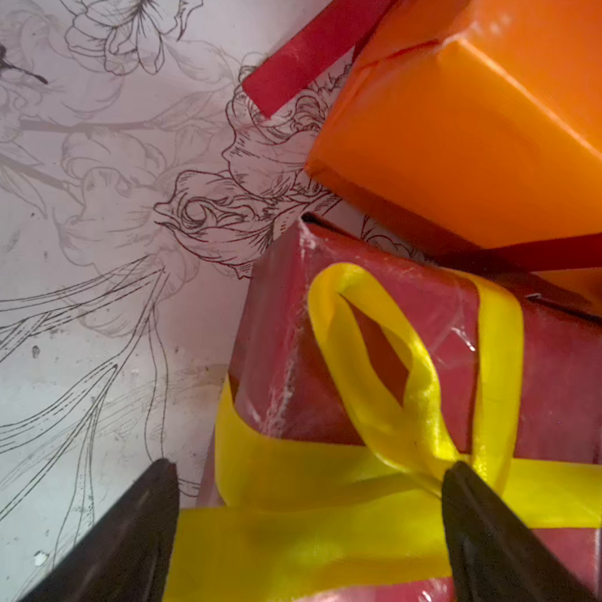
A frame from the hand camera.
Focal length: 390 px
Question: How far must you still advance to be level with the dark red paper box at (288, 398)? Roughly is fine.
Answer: approx. 1 cm

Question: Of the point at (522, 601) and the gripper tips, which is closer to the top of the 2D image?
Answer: the gripper tips

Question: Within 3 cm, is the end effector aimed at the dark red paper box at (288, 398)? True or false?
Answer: true

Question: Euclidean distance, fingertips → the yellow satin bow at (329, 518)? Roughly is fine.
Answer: approx. 1 cm

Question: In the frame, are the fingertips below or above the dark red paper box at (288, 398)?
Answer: below

